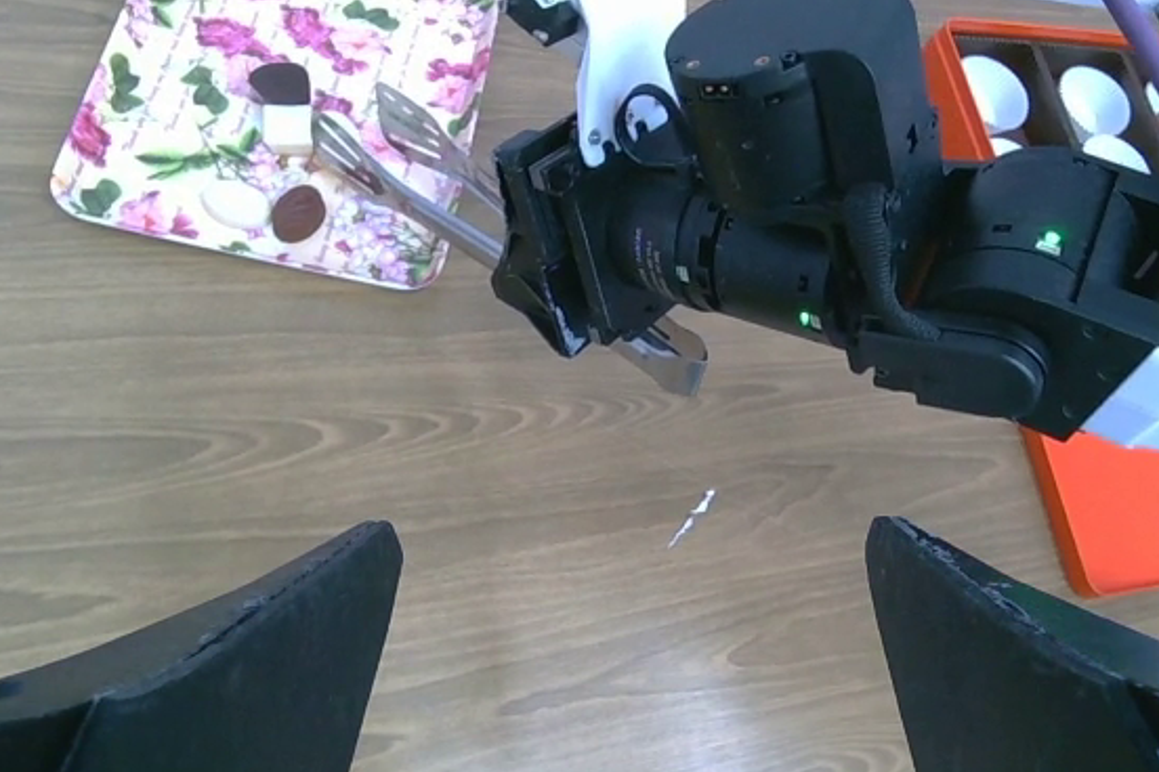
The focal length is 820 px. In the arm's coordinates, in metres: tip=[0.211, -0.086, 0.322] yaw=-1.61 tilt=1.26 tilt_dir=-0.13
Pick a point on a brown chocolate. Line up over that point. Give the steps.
Brown chocolate: at (299, 212)
Spot straight below the gripper: (472, 676)
Gap right in the image ≈ -0.119 m
Gap up in the image ≈ 0.261 m
Image right, in the arm's axes = (cos(yaw), sin(yaw)) = (cos(-1.61), sin(-1.61)) = (-0.039, -0.999)
Image up, in the arm's axes = (-sin(yaw), cos(yaw)) = (0.999, -0.039)
Move = gap right · image right + gap up · image up = -0.119 · (-0.039, -0.999) + 0.261 · (0.999, -0.039) = (0.265, 0.109) m
Target = tip + move = (0.211, -0.086) + (0.265, 0.109) = (0.476, 0.023) m
Length of the move = √(0.265² + 0.109²) = 0.287 m
Lined up before the move (within 0.02 m)? 0.287 ≥ 0.02, so no
